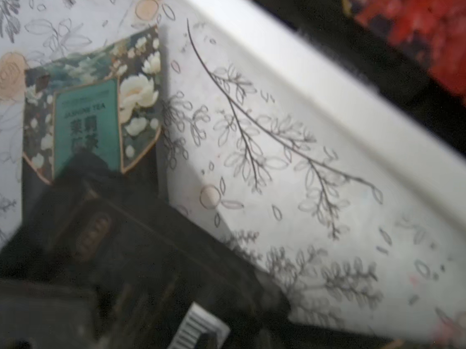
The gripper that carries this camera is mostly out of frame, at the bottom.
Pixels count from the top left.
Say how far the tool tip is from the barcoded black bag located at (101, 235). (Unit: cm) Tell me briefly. Something like 5.7 cm.
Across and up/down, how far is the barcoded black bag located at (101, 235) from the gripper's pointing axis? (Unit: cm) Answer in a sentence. Move 4.2 cm left and 3.7 cm up.
